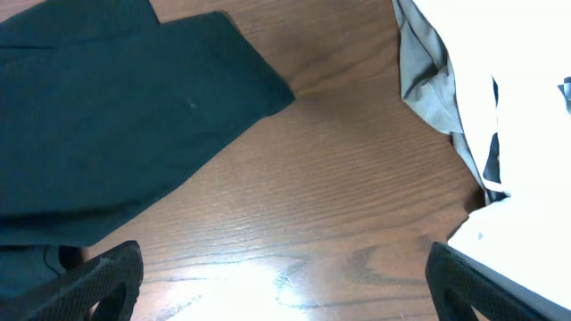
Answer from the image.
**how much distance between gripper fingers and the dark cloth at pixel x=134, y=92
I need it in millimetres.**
313

